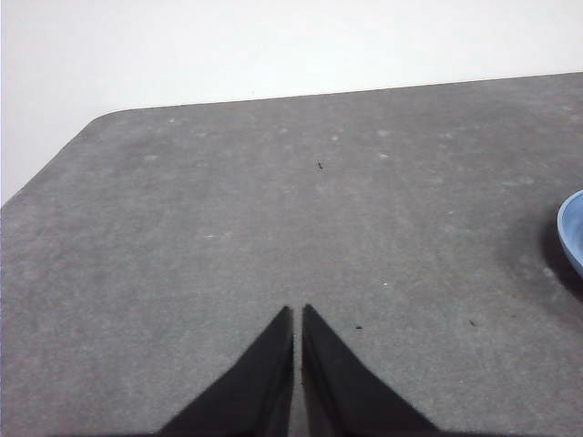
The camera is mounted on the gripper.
**Guess how far the spot at x=226, y=41 is from the lens. Use cm.**
64.9 cm.

**Is it the case that the spot at x=291, y=76 lies farther from the camera than the spot at x=488, y=418?**
Yes.

**Would the spot at x=536, y=230 be more than 20 cm from the camera in this shot?**
Yes.

**From where the camera stands, is the spot at x=457, y=234 or the spot at x=395, y=388 closer?**
The spot at x=395, y=388.

**How far from the camera would you say the spot at x=196, y=332 is in cm?**
27.5 cm.

**If you stretched a string from the spot at x=226, y=41 straight to the spot at x=291, y=76, how long would it be in cm?**
11.6 cm.

**What's the length of the vector from the spot at x=457, y=234 to the spot at x=395, y=388 in cm?**
16.4 cm.

